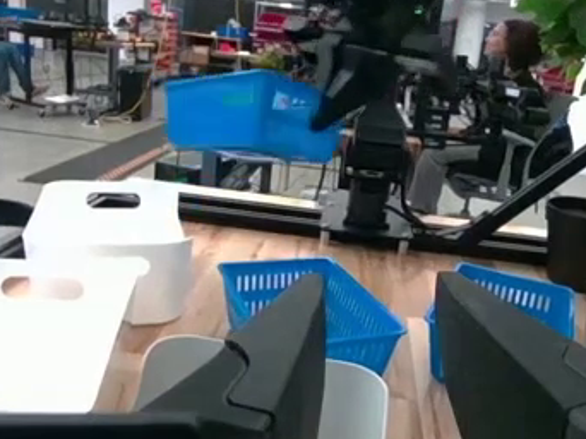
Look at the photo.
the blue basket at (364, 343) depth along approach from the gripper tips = 0.25 m
